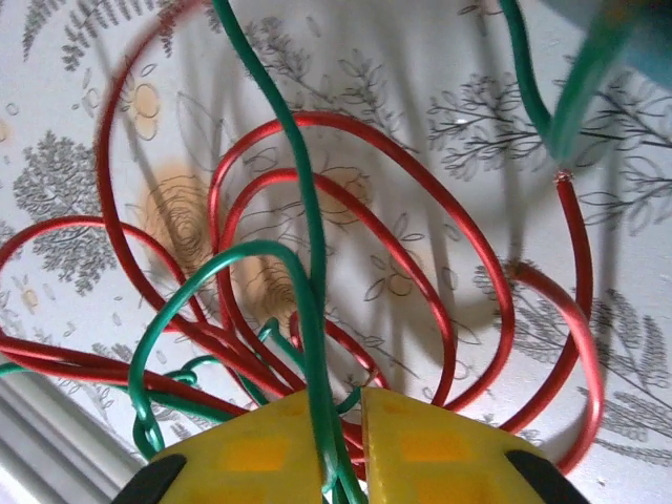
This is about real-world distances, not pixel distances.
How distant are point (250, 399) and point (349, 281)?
0.197 ft

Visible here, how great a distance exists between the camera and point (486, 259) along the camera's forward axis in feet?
0.33

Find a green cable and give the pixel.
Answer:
(317, 243)

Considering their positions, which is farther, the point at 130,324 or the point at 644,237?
the point at 130,324

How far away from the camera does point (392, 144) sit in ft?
0.34

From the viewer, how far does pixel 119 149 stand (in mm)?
140

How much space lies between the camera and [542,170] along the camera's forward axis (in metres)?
0.09

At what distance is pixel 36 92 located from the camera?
15.0 centimetres

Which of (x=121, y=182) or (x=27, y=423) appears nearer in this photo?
(x=121, y=182)

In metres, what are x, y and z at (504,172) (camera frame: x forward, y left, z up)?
(0.096, -0.039, 0.019)

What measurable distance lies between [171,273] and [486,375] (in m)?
0.11

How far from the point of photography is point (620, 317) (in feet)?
0.31

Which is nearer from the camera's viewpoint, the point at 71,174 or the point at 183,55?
the point at 183,55

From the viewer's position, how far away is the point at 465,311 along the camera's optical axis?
10.7 cm

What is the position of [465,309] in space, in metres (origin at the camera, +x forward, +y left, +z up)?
(0.107, -0.033, -0.015)

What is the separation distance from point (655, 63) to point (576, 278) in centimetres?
4.7

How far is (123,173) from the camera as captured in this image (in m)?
0.14

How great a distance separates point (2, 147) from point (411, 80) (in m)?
0.17
